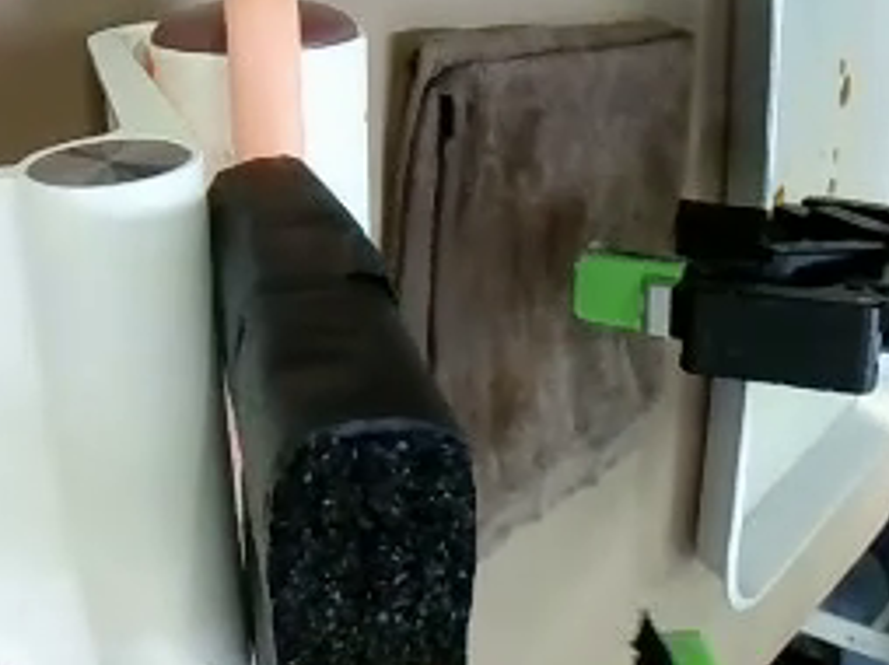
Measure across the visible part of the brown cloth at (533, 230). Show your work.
Physical size ≈ 16.6 cm
Edges: (515, 525), (547, 29)
Size in pixels = √((547 − 515)² + (525 − 29)²) = 497 px
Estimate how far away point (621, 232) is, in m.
0.433
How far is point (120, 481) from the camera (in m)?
0.175
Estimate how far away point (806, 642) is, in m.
2.272
